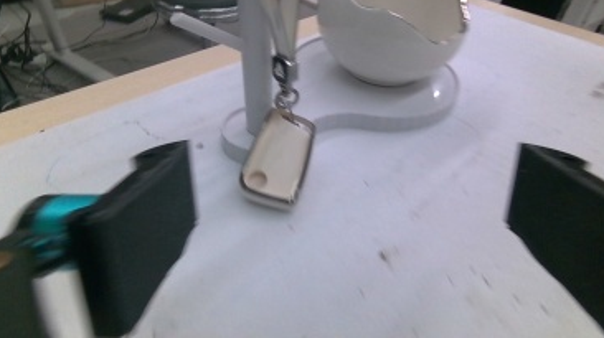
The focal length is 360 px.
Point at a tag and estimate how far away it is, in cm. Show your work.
Pixel: (279, 159)
Endpoints: (251, 148), (305, 168)
Apparent size = √((305 - 251)² + (168 - 148)²) = 58 px
Physical size ≈ 3.9 cm
Distance from the camera = focal length × physical size / apparent size = 360 × 3.9 / 58 = 24.2 cm
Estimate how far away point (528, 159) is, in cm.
8.9
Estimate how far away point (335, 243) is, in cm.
21.6
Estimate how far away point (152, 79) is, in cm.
37.7
